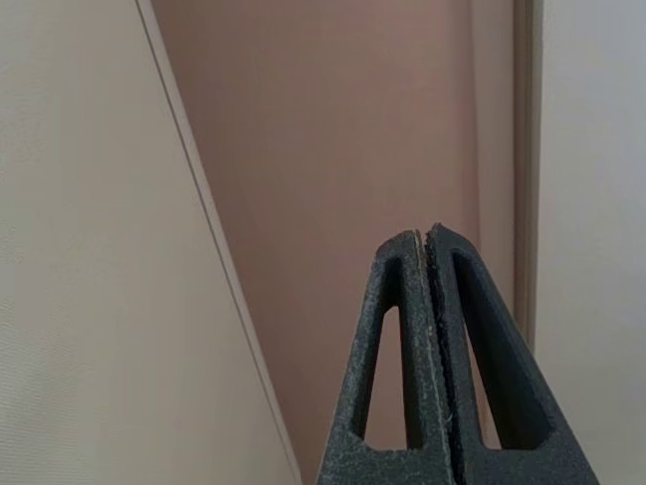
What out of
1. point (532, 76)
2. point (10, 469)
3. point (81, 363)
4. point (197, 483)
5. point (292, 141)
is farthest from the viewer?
point (292, 141)

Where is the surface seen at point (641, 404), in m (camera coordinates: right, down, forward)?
(0.367, 0.187, 0.713)

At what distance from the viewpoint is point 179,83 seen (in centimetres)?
61.0

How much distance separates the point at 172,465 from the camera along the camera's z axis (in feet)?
1.31

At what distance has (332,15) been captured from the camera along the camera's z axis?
558 millimetres

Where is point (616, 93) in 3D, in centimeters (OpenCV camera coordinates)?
(23.8, -12.1, 51.8)

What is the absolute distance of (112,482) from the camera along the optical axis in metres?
0.33

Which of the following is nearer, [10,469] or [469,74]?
[10,469]

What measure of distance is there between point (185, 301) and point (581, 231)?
36.6 cm

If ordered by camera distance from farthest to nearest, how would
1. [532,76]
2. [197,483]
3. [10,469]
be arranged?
[532,76]
[197,483]
[10,469]

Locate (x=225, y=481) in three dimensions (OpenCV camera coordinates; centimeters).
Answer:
(-7.3, 18.1, 48.4)

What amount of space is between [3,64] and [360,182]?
389 millimetres

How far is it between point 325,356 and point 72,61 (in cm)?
50.1

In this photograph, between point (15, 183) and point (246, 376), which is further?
point (246, 376)

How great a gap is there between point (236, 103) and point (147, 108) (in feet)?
0.59

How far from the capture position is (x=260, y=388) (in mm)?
602

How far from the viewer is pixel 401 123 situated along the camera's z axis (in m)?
0.60

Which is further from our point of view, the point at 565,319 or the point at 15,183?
the point at 565,319

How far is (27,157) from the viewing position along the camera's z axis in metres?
0.30

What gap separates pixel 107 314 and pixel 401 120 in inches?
13.70

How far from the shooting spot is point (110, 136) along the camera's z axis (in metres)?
0.38

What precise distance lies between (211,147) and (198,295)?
0.21 m

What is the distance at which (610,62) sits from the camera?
505 mm
